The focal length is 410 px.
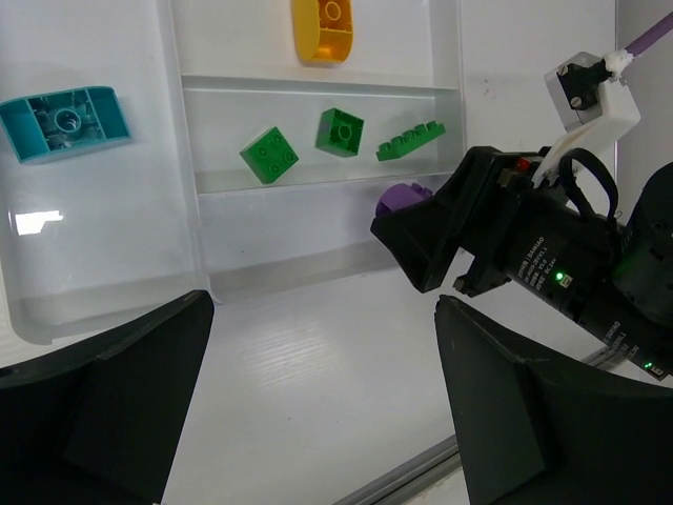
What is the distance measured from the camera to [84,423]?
77 millimetres

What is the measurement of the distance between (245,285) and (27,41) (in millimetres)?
214

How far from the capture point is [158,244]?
303 millimetres

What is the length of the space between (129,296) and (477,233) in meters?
0.246

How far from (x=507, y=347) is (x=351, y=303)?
1.017 feet

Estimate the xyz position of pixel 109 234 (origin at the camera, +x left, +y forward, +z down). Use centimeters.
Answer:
(15.8, 28.6, -1.5)

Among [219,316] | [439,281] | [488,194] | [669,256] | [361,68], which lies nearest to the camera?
[669,256]

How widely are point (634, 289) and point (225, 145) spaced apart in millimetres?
279

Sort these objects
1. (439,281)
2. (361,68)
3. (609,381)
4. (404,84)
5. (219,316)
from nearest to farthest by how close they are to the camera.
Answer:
1. (609,381)
2. (439,281)
3. (219,316)
4. (361,68)
5. (404,84)

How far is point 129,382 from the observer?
0.306 feet

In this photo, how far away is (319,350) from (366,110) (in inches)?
8.98

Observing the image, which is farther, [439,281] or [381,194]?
[381,194]

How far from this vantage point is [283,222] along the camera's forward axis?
352mm

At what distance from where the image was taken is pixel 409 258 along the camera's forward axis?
0.301 metres

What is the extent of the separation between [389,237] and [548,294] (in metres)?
0.117

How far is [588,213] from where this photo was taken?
0.771 ft

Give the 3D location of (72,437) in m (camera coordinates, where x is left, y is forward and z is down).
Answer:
(0.048, 0.073, 0.033)

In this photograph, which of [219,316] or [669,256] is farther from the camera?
[219,316]

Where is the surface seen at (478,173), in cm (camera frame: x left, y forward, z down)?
(-8.3, 24.0, -4.8)

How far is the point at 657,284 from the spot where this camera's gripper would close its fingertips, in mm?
151

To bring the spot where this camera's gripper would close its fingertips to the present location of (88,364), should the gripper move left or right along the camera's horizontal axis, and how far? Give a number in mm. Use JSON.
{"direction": "left", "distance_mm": 43}

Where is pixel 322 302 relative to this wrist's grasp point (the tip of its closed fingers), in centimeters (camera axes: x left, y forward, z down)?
(0.7, 23.4, 2.6)

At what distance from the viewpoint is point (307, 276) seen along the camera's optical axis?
370 millimetres

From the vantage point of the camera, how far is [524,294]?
0.547m

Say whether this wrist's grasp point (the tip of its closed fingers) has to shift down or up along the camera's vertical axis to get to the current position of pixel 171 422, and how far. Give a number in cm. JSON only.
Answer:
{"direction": "down", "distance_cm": 3.1}

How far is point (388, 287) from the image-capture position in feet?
1.388

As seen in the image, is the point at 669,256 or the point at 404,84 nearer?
the point at 669,256
